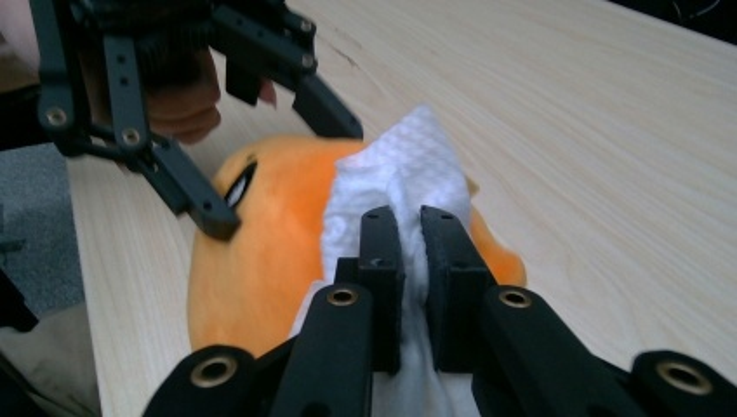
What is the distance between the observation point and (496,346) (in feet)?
0.20

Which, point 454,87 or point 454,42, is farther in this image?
point 454,42

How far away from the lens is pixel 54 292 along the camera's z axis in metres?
0.97

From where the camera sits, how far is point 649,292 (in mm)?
207

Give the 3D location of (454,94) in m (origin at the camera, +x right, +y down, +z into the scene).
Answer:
(0.077, -0.102, 0.339)

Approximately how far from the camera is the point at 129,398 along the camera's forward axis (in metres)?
0.18

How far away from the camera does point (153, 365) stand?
188 mm

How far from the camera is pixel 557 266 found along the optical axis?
22.0 cm

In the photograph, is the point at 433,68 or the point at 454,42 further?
the point at 454,42

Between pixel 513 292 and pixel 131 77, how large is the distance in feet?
0.49

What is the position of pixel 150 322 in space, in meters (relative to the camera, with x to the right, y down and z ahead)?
(-0.118, 0.062, 0.204)

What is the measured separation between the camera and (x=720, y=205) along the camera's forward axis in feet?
0.81

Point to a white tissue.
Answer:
[400, 164]

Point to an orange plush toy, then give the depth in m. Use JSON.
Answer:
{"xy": [261, 252], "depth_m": 0.100}

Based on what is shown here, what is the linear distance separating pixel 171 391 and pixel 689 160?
35.0cm

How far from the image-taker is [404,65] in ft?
1.23

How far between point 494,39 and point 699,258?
0.941 ft

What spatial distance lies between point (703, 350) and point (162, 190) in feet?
0.84

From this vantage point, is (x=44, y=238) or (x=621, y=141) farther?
(x=44, y=238)
